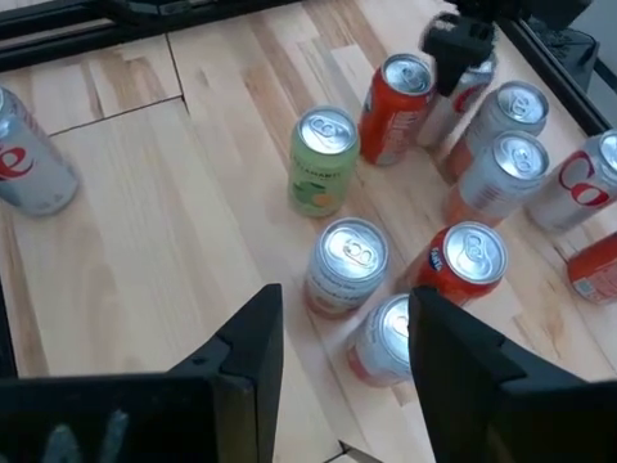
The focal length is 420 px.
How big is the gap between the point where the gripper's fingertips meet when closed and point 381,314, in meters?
0.22

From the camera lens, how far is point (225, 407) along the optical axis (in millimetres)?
39

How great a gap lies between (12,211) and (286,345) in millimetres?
295

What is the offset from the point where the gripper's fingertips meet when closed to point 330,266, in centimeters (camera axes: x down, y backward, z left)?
(0.9, -22.0, -0.7)

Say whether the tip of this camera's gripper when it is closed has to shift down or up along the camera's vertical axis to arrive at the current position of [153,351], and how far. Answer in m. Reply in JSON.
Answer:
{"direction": "down", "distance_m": 0.085}

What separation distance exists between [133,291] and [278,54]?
1.225ft

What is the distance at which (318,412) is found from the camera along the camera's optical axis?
350 millimetres

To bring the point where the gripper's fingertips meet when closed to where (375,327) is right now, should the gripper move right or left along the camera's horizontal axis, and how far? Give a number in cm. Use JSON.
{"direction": "right", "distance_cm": 4.0}

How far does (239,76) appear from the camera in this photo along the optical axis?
0.55 meters

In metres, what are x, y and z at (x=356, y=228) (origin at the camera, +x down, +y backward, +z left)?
(-0.003, -0.344, -0.040)

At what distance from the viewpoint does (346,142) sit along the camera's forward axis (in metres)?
0.38

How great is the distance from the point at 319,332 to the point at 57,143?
1.109ft

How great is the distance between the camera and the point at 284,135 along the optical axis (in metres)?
0.52

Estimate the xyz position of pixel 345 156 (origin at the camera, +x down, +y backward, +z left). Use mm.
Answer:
(-68, -377, -33)

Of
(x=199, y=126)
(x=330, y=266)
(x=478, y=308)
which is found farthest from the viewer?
(x=199, y=126)

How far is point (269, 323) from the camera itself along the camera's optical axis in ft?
0.26

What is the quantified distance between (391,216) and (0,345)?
419 millimetres

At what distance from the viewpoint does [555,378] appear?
0.206 feet

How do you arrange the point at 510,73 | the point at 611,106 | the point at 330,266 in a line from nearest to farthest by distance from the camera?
the point at 330,266 → the point at 510,73 → the point at 611,106

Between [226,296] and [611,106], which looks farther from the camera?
[611,106]

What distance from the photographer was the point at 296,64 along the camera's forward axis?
0.57 metres

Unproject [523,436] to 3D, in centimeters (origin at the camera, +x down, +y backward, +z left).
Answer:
(3.0, -6.0, -3.2)

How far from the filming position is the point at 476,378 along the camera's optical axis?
0.236 feet

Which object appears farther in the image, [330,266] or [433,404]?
[330,266]

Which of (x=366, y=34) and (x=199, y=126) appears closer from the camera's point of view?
(x=199, y=126)

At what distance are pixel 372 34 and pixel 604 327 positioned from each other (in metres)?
0.48

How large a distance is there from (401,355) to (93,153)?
0.36 m
